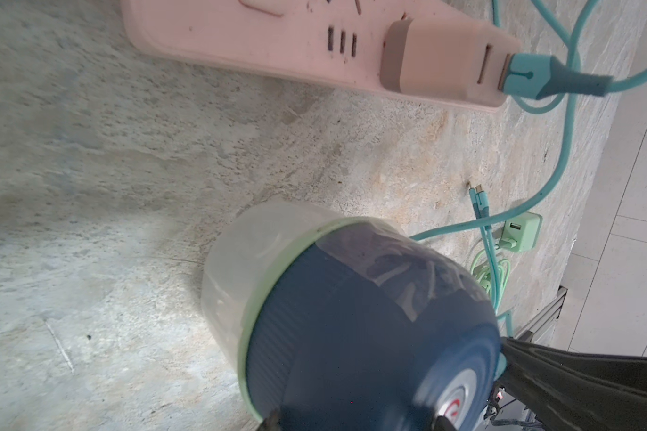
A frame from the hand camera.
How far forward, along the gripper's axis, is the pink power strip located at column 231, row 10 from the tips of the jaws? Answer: Something like 0.058 m.
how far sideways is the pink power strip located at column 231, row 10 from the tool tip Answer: Close to 0.039 m to the left.
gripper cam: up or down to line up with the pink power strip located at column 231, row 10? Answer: Go up.
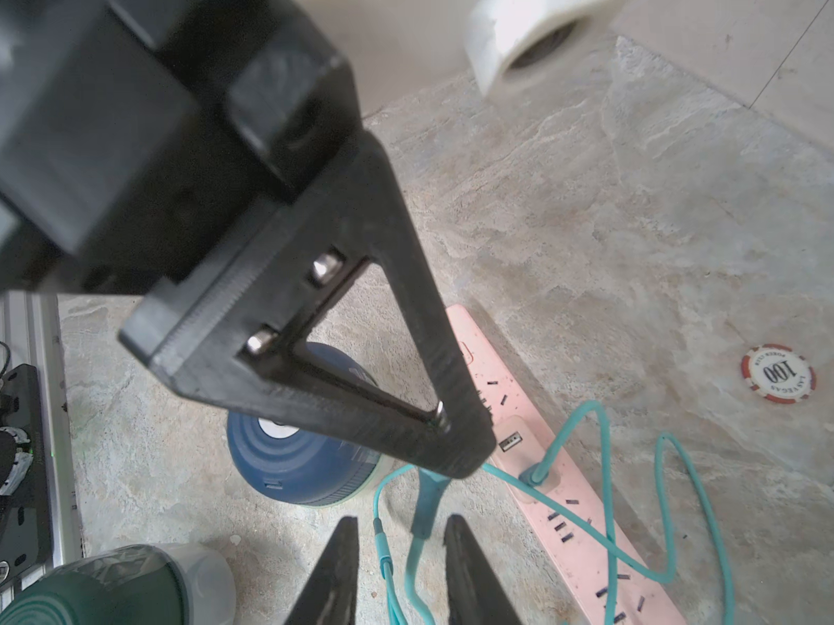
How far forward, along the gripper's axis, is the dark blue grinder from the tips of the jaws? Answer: Something like 0.067 m.
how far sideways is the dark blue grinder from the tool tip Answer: Close to 0.050 m to the left.
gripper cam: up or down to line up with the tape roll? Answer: Go up.
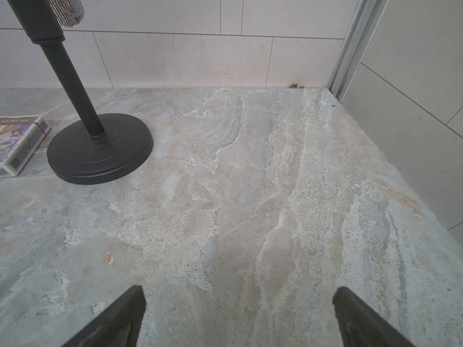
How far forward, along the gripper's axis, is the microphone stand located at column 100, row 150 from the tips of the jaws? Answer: Something like 0.167 m.
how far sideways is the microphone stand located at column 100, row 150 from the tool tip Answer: Close to 0.170 m to the left.
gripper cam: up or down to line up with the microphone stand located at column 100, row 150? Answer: Go up.
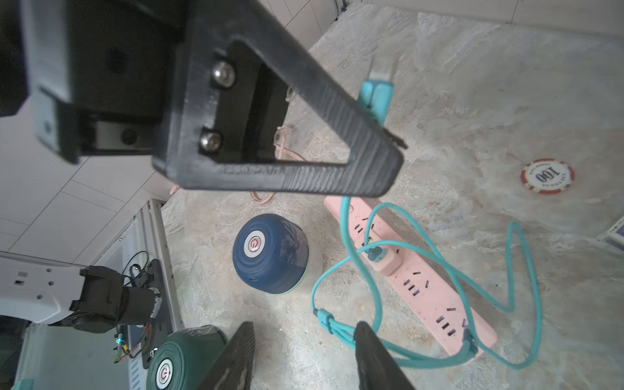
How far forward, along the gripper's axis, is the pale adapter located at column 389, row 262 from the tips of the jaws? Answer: Something like 0.110 m.
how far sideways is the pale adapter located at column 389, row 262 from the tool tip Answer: Close to 0.085 m to the right.
